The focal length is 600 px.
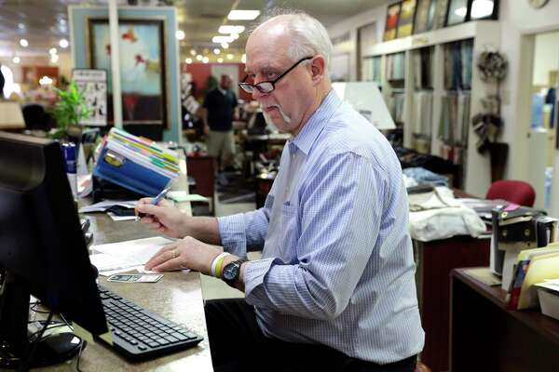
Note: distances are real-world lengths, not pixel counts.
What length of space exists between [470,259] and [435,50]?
490 centimetres

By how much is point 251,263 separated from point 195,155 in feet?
17.8

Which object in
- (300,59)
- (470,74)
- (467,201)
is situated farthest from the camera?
(470,74)

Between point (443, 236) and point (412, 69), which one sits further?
point (412, 69)

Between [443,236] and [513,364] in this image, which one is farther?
[443,236]

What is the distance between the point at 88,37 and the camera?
7086 millimetres

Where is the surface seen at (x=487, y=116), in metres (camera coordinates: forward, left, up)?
(6.45, -2.23, 0.74)

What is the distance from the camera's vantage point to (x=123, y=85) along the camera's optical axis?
7148mm

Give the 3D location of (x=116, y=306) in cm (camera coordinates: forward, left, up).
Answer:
(148, 40, -30)

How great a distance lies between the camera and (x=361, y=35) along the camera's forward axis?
1219 cm

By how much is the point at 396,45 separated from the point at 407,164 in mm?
2894

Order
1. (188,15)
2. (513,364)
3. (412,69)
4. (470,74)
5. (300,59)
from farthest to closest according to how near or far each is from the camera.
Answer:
(188,15) → (412,69) → (470,74) → (513,364) → (300,59)

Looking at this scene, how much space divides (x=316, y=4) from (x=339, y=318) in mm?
9549

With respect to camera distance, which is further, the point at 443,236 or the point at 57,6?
the point at 57,6

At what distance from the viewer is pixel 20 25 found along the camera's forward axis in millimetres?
14242

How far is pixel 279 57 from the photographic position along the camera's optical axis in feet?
5.31

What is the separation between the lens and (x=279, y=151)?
7.91 m

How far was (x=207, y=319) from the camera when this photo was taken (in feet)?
6.59

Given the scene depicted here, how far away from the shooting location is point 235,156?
11.2m

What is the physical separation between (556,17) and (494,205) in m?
2.85

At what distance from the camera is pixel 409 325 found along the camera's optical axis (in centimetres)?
162

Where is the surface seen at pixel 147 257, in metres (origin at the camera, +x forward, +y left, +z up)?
(1.92, 0.42, -0.23)

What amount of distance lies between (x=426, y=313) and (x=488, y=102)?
3971 millimetres
